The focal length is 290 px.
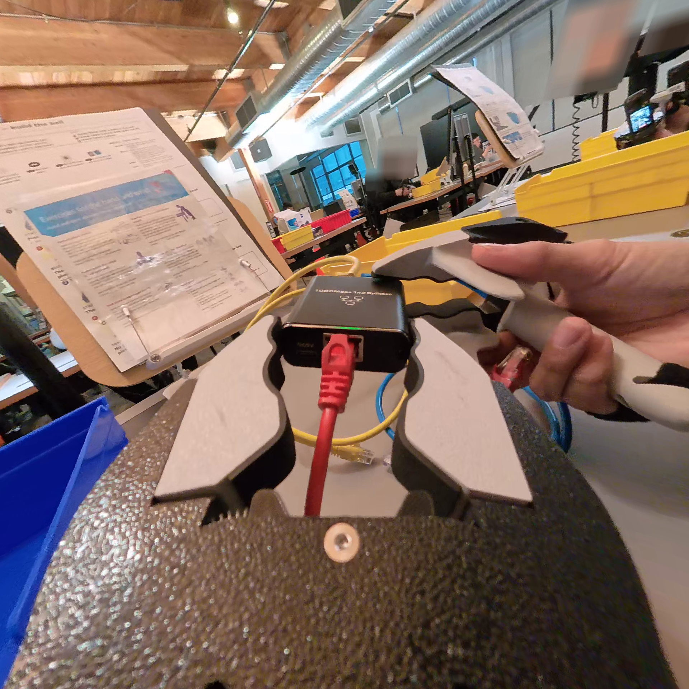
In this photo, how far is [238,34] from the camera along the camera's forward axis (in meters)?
3.959

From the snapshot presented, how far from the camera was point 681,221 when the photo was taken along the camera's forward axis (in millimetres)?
471

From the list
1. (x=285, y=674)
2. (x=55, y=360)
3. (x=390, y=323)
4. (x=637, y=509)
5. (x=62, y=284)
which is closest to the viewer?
(x=285, y=674)

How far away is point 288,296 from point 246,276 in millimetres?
244

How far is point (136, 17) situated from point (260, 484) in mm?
5306

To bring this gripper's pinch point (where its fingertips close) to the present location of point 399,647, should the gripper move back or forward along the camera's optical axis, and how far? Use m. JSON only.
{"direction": "back", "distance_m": 0.104}

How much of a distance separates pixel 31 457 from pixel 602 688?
469 mm

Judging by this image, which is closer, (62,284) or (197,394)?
(197,394)

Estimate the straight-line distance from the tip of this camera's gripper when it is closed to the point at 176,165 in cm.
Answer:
57.0

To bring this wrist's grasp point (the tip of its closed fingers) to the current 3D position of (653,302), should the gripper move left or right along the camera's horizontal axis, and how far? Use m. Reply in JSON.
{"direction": "right", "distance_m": 0.146}

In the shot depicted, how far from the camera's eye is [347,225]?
2.260m

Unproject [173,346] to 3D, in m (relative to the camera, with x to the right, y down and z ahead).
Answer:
(-0.242, 0.003, 0.410)

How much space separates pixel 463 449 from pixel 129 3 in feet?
16.941

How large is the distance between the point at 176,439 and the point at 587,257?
0.183 metres

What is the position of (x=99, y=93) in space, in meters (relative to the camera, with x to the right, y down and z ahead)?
(-3.359, -3.442, 3.970)

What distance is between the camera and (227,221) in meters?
0.519

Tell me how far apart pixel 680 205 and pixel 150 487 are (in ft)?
2.800

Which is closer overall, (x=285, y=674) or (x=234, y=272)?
(x=285, y=674)

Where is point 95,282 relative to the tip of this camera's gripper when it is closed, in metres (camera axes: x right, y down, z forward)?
(-0.352, -0.077, 0.267)

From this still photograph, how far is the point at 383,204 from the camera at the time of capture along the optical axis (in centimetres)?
379.0

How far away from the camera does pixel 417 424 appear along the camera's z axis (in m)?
0.075

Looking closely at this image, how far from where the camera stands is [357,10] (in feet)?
9.758

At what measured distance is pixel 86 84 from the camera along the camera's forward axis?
3.885 metres

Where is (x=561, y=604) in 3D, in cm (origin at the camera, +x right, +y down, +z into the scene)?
(3.2, 3.8, 4.3)

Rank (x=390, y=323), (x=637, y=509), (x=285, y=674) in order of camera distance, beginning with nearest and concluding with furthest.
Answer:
(x=285, y=674) → (x=390, y=323) → (x=637, y=509)

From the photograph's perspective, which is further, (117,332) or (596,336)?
(117,332)

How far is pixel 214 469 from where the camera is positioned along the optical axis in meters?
0.064
